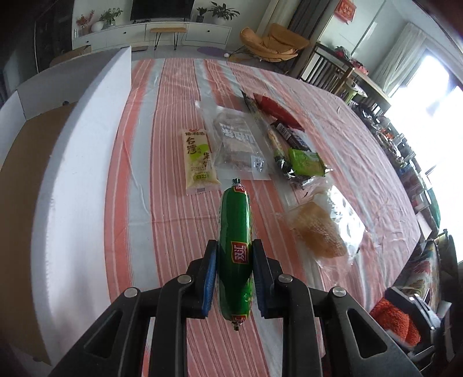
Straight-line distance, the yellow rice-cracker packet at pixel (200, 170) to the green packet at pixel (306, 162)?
About 16.0 centimeters, straight-line.
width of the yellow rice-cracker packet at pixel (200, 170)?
It's about 3.5 centimeters across.
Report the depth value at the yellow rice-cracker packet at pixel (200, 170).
It's 20.9 centimeters away.
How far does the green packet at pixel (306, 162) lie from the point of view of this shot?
That's 25.5 centimeters.
